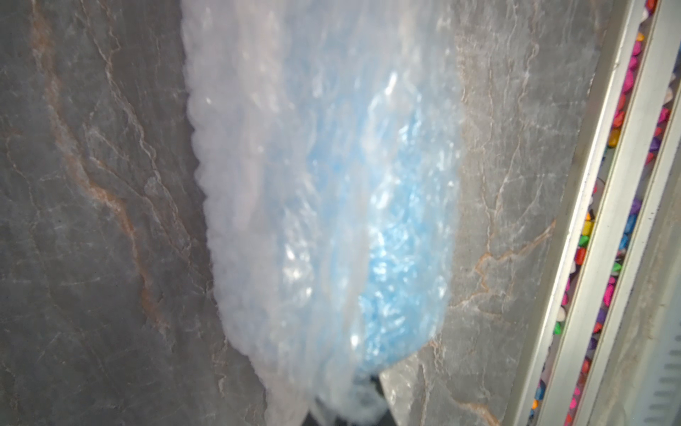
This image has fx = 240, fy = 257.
lens-to-spot at <170, 320> distance: 0.146 m.
the spot at <222, 402> z distance from camera: 0.157 m.
estimated depth of the spot at <121, 386>: 0.151 m.
